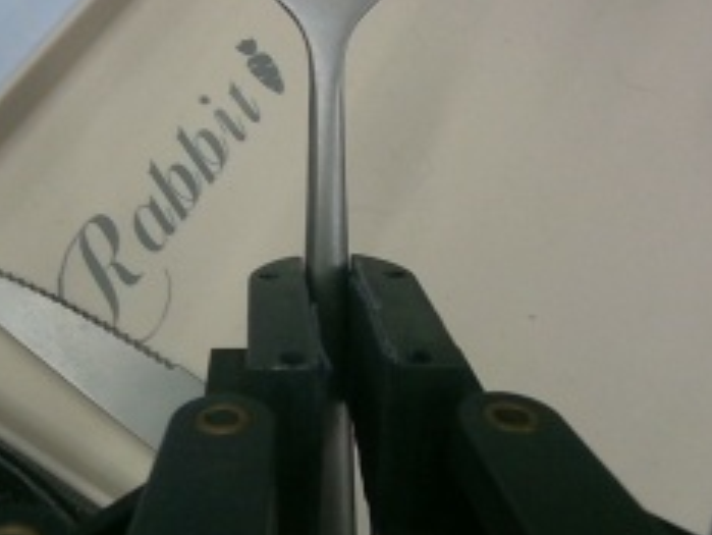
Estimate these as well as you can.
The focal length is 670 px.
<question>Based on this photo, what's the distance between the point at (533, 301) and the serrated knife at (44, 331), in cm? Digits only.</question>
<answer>13.7</answer>
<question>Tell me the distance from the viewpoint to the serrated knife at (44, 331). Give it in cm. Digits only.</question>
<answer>15.9</answer>
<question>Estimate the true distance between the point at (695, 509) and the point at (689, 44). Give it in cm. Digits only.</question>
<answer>15.8</answer>
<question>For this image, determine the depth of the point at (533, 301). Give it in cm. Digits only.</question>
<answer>20.3</answer>
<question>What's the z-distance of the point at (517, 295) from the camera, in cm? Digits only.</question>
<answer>20.2</answer>
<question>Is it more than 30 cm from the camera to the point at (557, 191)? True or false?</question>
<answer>False.</answer>
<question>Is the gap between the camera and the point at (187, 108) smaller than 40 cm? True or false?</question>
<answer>True.</answer>
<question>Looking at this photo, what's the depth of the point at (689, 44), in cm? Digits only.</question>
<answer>25.1</answer>
